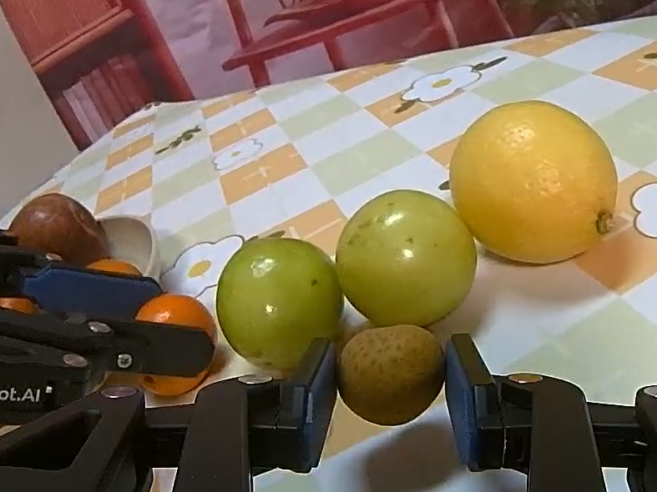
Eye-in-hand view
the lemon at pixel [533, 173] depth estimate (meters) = 0.193
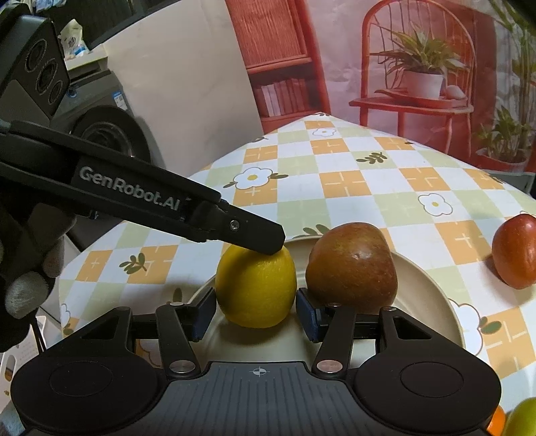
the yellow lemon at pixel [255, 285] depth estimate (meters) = 0.128
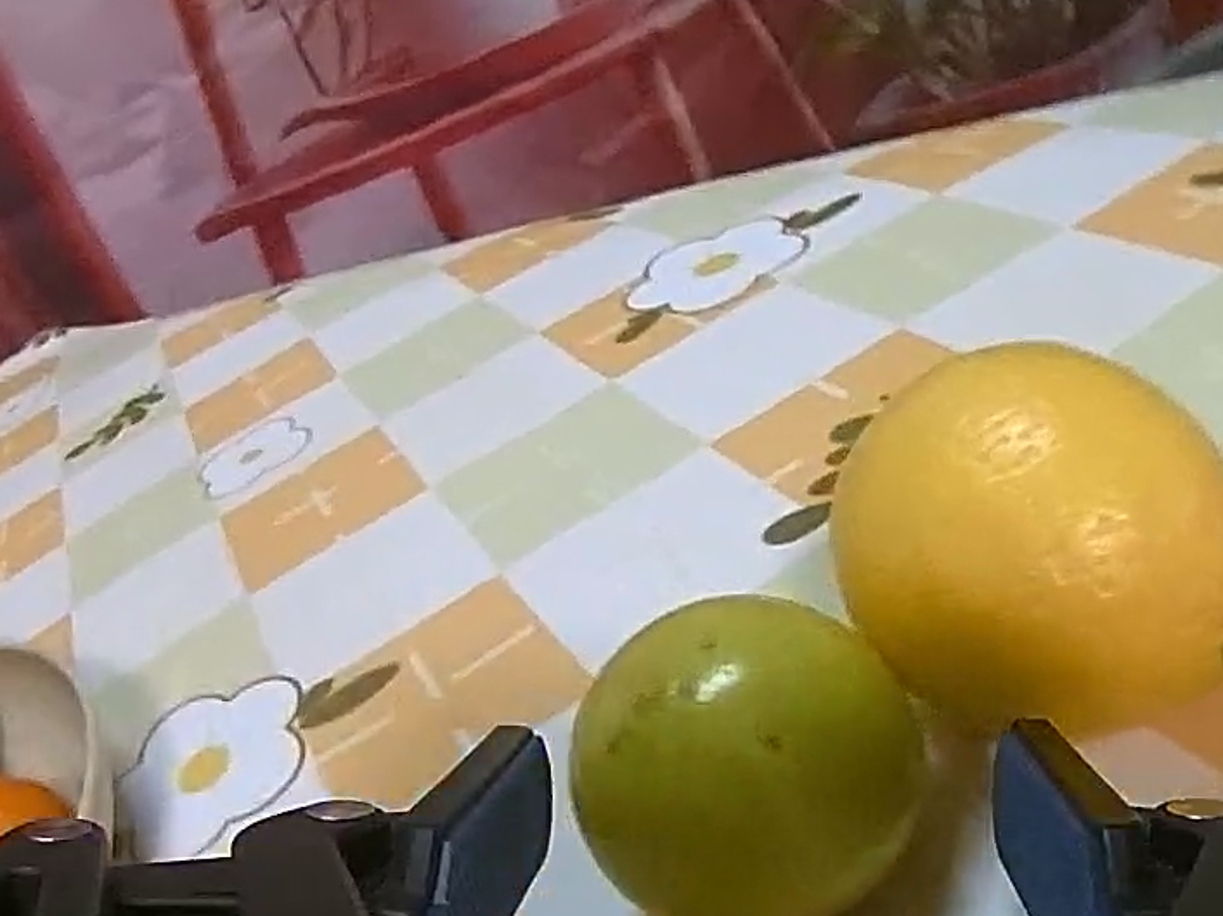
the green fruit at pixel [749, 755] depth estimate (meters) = 0.155
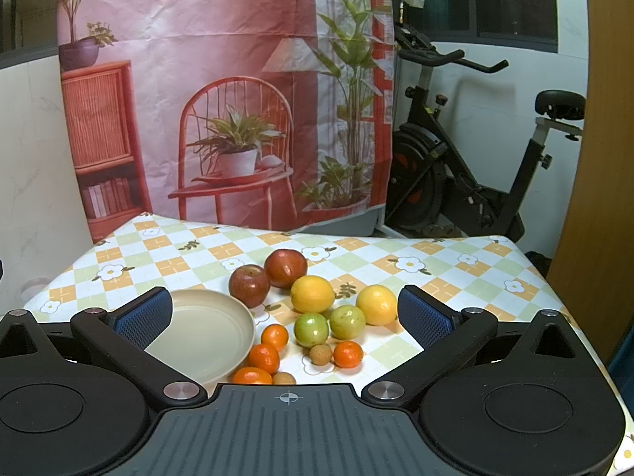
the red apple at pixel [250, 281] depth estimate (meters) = 0.483
